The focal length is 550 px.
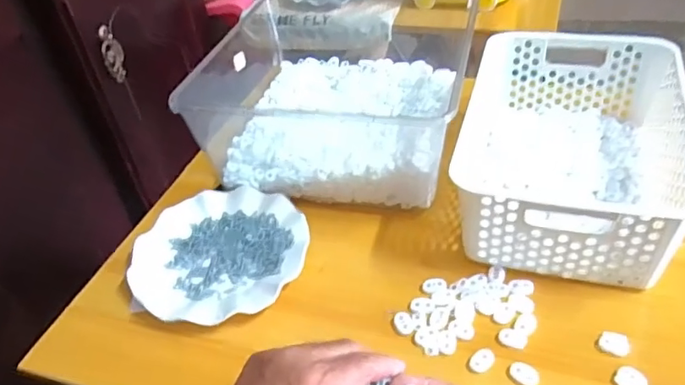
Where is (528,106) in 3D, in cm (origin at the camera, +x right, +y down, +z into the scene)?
(24.1, -11.2, 71.0)

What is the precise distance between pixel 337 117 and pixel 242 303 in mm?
313

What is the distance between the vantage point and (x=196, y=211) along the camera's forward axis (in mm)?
628

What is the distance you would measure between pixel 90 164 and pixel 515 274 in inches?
25.85

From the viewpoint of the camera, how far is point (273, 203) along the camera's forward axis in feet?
2.03

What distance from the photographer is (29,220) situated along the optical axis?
769mm

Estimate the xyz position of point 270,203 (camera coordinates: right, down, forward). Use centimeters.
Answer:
(-8.3, 1.3, 62.4)

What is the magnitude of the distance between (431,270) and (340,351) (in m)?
0.21

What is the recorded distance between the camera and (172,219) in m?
0.62

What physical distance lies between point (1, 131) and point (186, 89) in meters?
0.30

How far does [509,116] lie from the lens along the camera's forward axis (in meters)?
0.70

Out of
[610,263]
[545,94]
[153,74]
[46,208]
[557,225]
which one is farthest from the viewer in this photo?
[153,74]

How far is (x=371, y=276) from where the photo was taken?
0.55 meters

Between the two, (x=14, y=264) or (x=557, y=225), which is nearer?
(x=557, y=225)

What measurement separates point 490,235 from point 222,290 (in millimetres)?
269

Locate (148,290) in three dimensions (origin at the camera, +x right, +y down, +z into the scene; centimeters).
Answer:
(-19.4, 9.9, 54.7)

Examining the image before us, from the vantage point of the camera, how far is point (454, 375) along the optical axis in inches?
18.06

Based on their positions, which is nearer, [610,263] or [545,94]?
[610,263]

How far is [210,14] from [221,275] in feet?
2.43

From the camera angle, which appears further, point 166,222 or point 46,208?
point 46,208

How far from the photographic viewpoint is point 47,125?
77.7 centimetres

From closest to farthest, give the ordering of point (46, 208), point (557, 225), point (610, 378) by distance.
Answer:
1. point (610, 378)
2. point (557, 225)
3. point (46, 208)

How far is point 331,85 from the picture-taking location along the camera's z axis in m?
0.78
